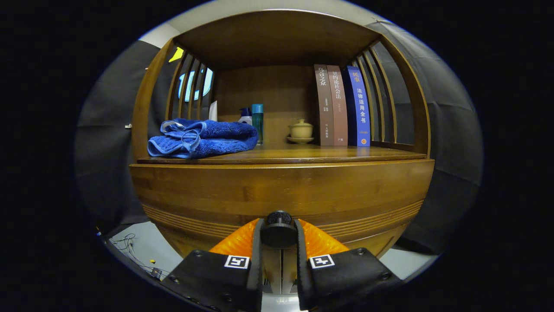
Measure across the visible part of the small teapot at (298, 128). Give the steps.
True size ≈ 6.7 cm
Opposite edges: (289, 128), (312, 128)
Size in pixels = 312 - 289 = 23 px
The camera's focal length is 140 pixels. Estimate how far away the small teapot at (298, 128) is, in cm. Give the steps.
Distance from the camera = focal length * true size / size in pixels = 140 * 6.7 / 23 = 40.8 cm
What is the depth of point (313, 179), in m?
0.145
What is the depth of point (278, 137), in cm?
49.9
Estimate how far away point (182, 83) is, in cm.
25.9
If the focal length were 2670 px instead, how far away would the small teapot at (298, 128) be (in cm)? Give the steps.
Distance from the camera = focal length * true size / size in pixels = 2670 * 6.7 / 23 = 777.8 cm
